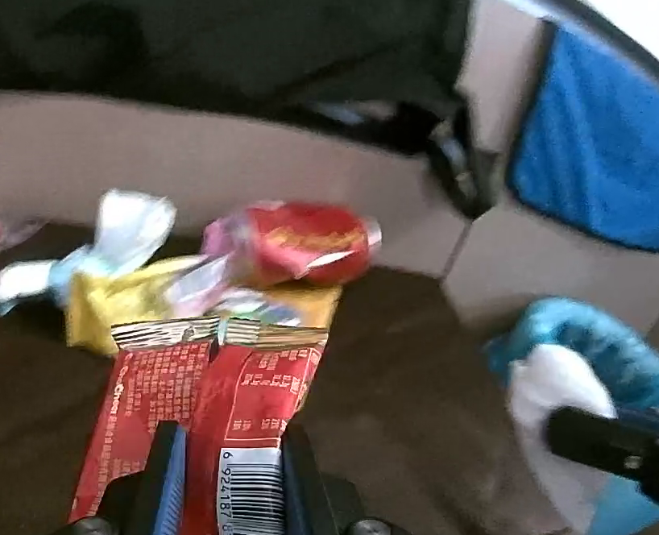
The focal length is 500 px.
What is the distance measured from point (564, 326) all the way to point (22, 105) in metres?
0.552

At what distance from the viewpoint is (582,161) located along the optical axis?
0.416 m

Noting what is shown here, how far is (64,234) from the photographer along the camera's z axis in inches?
12.92

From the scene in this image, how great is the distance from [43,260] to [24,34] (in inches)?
6.21

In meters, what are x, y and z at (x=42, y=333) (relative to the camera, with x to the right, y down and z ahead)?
(-0.161, 0.036, 0.244)

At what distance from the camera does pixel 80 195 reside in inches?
13.62

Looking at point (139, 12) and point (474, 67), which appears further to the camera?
point (474, 67)

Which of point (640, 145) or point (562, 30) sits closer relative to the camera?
point (562, 30)

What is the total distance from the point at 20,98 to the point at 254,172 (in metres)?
0.187

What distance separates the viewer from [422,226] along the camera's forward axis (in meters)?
0.436

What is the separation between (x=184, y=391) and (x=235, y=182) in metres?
0.265

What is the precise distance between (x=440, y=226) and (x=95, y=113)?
0.302 meters

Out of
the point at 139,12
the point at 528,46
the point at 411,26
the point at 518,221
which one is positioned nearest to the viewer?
the point at 139,12

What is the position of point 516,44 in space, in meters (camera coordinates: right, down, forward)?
(0.159, -0.180, 0.356)

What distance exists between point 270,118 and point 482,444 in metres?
0.269

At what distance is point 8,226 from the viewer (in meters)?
0.295

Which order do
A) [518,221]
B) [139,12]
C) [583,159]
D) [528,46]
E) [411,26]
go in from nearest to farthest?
[139,12], [411,26], [528,46], [583,159], [518,221]

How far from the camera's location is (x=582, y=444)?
0.157 m

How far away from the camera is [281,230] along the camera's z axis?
1.106 feet

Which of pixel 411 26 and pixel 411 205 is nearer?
pixel 411 26

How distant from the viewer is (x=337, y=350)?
32.4cm

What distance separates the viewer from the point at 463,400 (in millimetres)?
326

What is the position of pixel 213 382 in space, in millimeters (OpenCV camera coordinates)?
(-31, 31, 129)
